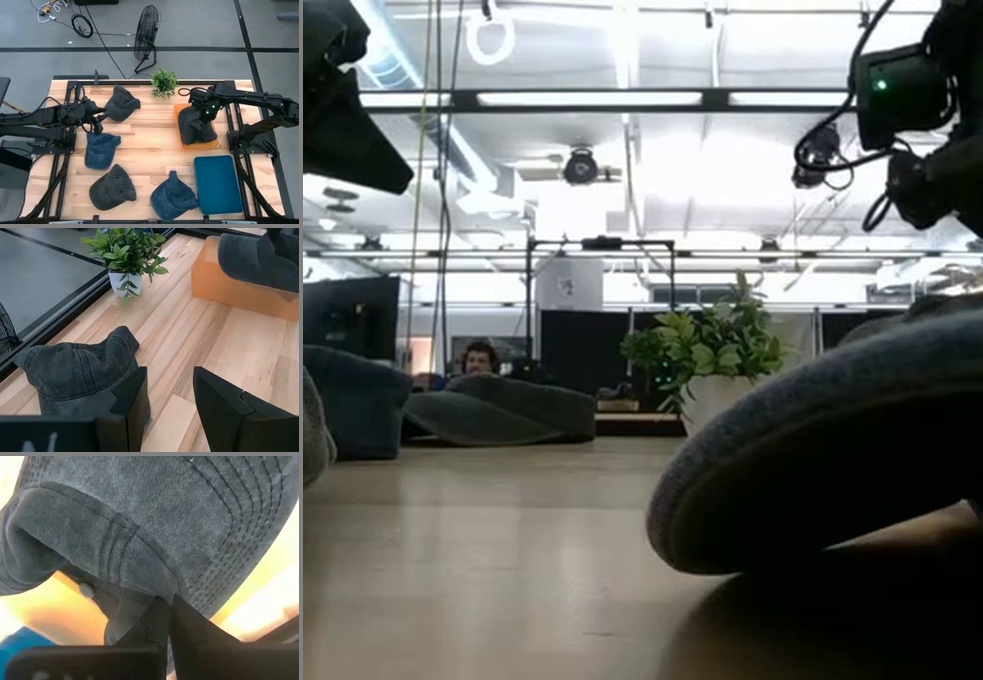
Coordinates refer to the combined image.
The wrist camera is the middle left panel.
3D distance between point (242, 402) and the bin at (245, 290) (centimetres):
39.1
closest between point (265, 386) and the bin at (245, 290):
point (265, 386)
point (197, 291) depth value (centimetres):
45.3
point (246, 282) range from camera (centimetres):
38.8
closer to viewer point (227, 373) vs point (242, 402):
point (242, 402)
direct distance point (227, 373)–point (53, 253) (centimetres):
260.4
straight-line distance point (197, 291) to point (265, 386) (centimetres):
24.1
